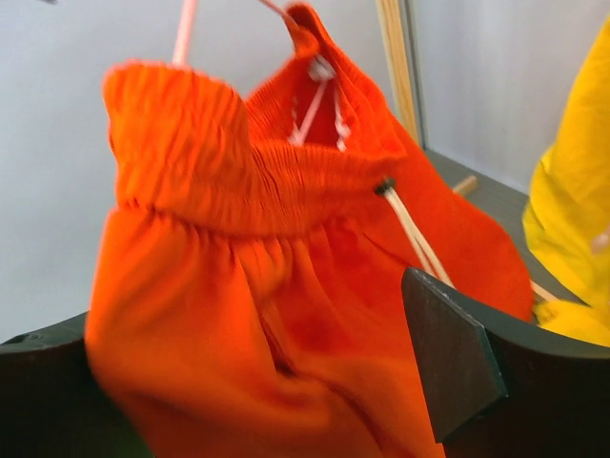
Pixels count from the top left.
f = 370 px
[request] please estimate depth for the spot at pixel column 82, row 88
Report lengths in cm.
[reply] 50
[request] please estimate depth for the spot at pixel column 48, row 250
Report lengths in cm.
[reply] 58
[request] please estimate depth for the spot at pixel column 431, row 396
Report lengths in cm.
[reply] 11
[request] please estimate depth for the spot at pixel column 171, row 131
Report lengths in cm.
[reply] 10
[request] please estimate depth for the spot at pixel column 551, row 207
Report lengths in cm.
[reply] 58
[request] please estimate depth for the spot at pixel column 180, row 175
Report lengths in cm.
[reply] 11
